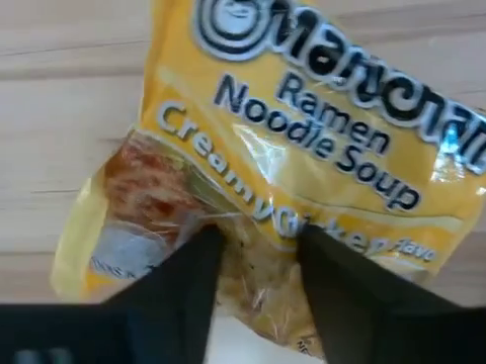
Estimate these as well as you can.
Query: Quick one: depth of the spot at pixel (388,152)?
Result: 89mm
Query: Estimate depth: the spot at pixel (275,104).
Result: 84mm
Query: Does the yellow Creamy Chicken packet located at (307,152) lie beyond 200mm of the camera? Reply YES or NO.
Result: NO
Query: I want to know how far the spot at pixel (186,160) is from the camera.
Result: 87mm
